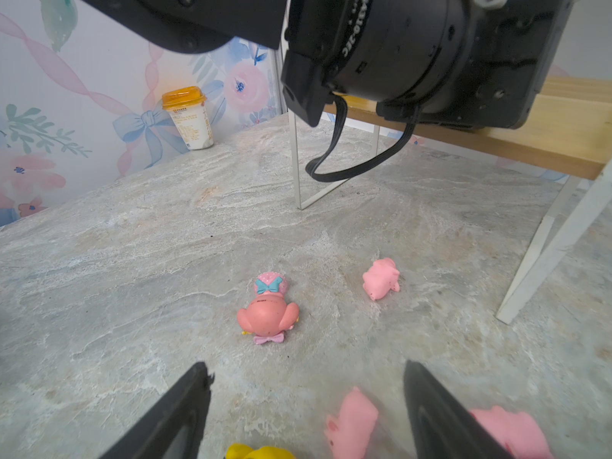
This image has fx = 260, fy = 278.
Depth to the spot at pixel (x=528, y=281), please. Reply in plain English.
The spot at pixel (x=528, y=281) is at a depth of 21.0 centimetres.
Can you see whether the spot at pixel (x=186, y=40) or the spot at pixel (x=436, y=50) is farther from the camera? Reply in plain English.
Of the spot at pixel (x=186, y=40) and the spot at pixel (x=436, y=50), the one with the larger depth is the spot at pixel (x=436, y=50).
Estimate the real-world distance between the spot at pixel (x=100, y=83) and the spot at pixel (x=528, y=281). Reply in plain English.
In the real scene, the spot at pixel (x=100, y=83) and the spot at pixel (x=528, y=281) are separated by 72.3 centimetres, point to point.
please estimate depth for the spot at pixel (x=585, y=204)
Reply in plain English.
The estimated depth of the spot at pixel (x=585, y=204) from the camera is 15.1 centimetres.
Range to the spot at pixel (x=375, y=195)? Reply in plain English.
The z-distance from the camera to the spot at pixel (x=375, y=195) is 42.5 centimetres.
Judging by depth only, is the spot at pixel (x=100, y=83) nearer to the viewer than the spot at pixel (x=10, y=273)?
No.
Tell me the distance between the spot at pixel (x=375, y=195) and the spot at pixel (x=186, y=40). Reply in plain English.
The distance separating the spot at pixel (x=375, y=195) and the spot at pixel (x=186, y=40) is roughly 36.8 centimetres.
